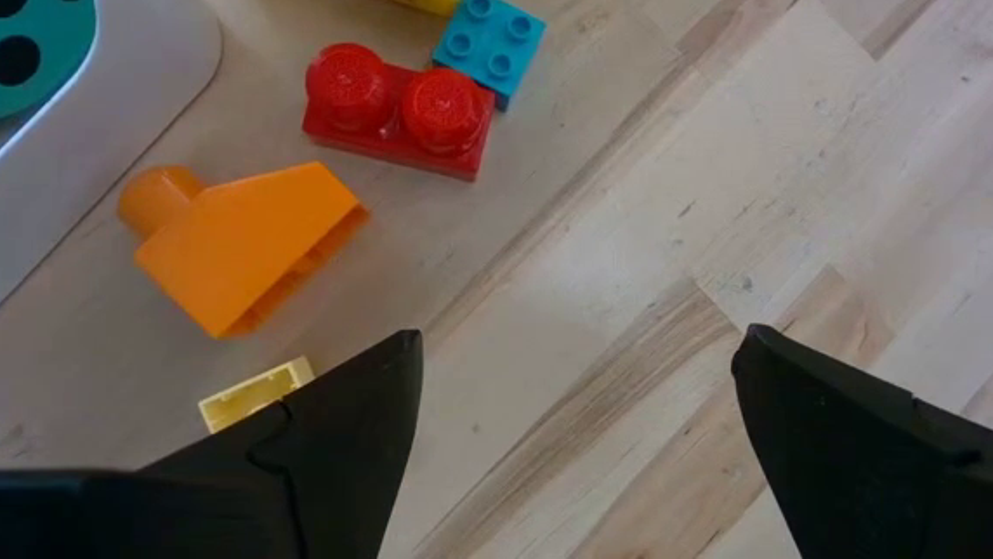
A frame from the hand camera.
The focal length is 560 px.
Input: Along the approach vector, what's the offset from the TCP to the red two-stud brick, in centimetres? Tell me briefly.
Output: 9.6 cm forward.
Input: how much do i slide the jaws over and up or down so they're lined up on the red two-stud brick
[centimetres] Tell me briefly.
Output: 5.4 cm left and 3.4 cm up, then it's aligned.
